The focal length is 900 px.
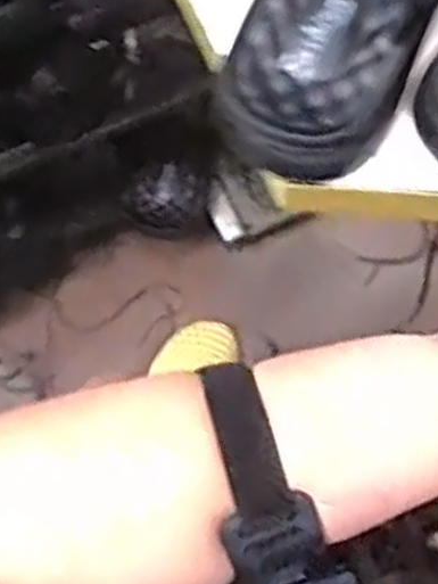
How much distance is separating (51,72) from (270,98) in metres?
0.481

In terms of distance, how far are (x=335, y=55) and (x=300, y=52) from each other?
1.7 centimetres

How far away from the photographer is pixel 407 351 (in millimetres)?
356

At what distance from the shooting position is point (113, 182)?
105.9 centimetres

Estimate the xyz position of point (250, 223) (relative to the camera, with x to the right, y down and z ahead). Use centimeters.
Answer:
(4.0, -8.4, 109.7)

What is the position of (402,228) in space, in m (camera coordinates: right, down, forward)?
(0.234, -0.082, 1.136)

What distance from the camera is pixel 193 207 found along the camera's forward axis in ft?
3.481

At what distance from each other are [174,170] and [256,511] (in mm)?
749

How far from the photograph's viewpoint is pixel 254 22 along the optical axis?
0.434 m

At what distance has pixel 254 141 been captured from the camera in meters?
0.426

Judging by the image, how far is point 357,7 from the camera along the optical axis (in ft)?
1.420

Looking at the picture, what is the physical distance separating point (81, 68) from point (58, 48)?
0.108 feet

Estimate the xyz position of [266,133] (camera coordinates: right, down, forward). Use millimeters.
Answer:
(23, -75, 422)

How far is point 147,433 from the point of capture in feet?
1.108

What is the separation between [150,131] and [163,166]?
4.6 cm

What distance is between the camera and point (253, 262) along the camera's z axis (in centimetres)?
116.8

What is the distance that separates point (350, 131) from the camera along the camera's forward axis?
417 millimetres

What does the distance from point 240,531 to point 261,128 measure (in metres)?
0.186
